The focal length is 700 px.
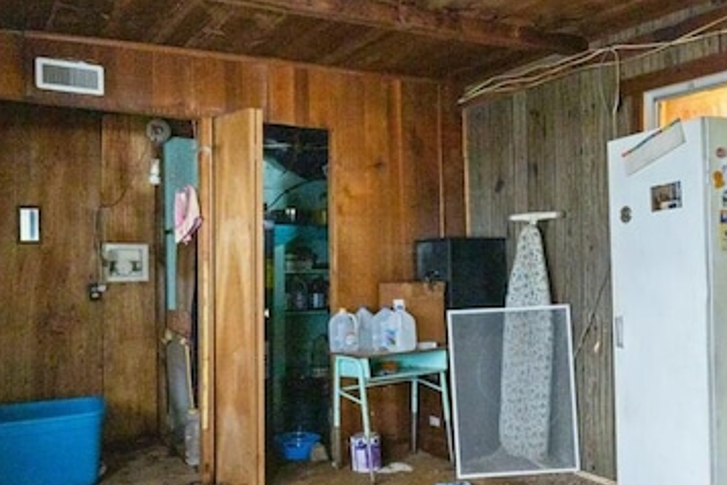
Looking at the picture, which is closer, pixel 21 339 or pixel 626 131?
pixel 626 131

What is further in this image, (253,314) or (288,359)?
(288,359)

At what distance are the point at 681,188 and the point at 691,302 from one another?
37 centimetres

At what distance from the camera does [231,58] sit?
3.92 meters

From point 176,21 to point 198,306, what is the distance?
152 centimetres

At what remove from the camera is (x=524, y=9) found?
10.6ft

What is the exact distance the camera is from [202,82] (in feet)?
12.6

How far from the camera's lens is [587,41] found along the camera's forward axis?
3662mm

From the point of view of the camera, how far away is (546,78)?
3.88 metres

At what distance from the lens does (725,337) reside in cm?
215

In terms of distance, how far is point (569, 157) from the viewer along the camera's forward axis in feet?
12.3

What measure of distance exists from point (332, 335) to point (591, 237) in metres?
1.52

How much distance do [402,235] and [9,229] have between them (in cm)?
235

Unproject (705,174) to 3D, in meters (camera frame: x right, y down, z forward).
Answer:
(1.07, -0.21, 2.16)

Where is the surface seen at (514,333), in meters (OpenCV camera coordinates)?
(0.84, 0.51, 3.87)

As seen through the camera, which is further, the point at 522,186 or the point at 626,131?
the point at 522,186

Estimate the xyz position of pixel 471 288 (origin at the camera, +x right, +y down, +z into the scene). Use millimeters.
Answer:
(631, 268, 4061)

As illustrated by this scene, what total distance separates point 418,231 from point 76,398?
234cm

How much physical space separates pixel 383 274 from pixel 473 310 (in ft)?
2.10

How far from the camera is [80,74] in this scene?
3545mm

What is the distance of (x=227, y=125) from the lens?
3809 mm
